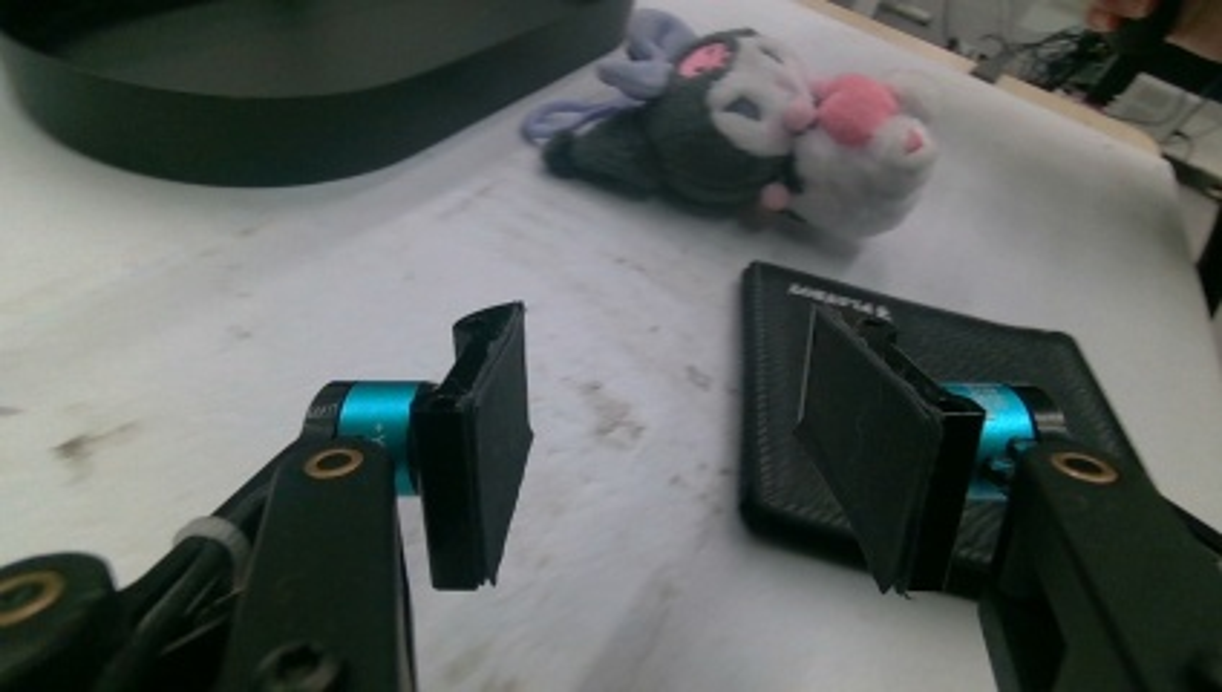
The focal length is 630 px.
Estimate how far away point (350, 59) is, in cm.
26.7
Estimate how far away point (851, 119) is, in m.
0.200
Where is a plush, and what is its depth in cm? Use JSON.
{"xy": [724, 134], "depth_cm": 20.4}
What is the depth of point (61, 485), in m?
0.122
